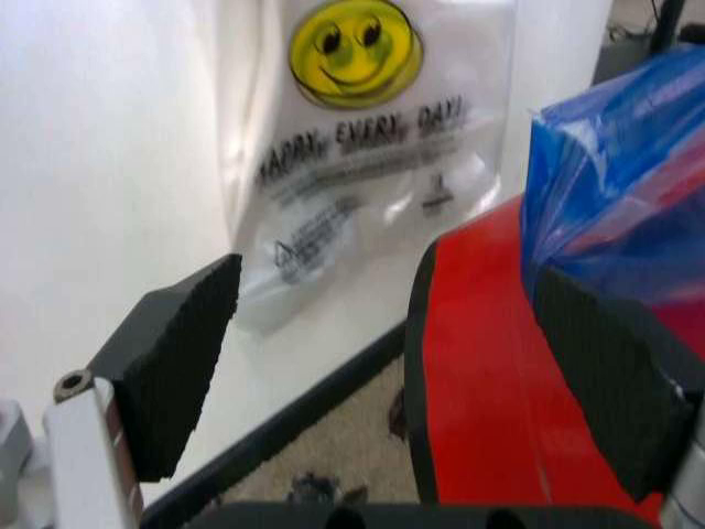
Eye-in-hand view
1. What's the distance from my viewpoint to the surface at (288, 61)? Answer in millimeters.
Roughly 298 millimeters from the viewpoint.
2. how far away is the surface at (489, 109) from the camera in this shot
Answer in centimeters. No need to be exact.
I'd say 38 centimeters.
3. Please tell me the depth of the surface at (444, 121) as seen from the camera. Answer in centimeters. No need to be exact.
Depth: 36 centimeters.
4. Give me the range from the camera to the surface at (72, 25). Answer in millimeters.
I'd say 222 millimeters.
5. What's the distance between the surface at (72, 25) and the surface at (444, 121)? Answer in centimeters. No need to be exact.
The distance is about 30 centimeters.
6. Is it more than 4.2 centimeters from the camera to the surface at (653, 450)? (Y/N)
Y.
